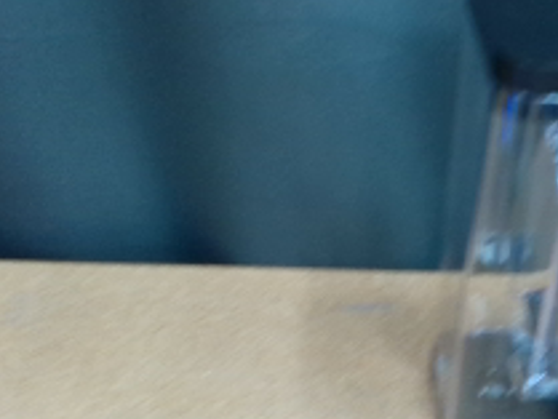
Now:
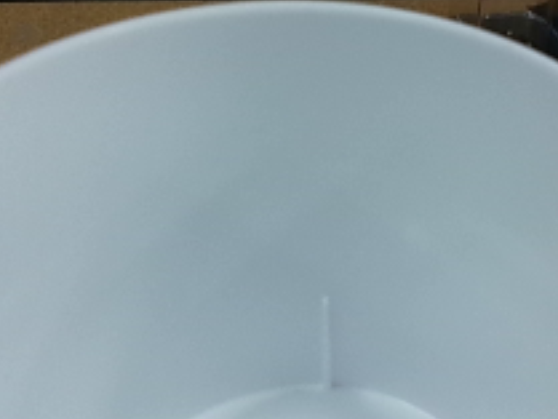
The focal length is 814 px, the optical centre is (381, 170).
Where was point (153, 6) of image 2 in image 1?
[149, 277]
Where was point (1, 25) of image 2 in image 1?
out of view
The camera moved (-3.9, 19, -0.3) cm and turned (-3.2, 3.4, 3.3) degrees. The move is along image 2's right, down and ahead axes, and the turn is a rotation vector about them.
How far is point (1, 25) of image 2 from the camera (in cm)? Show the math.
Match in image 1: out of view, so can't triangulate
Depth by eye: about 62.8 cm
